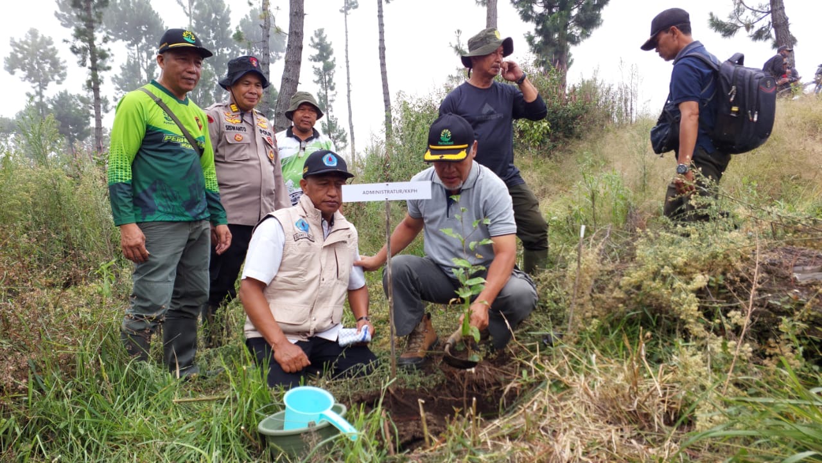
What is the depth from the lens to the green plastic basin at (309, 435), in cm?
186.6
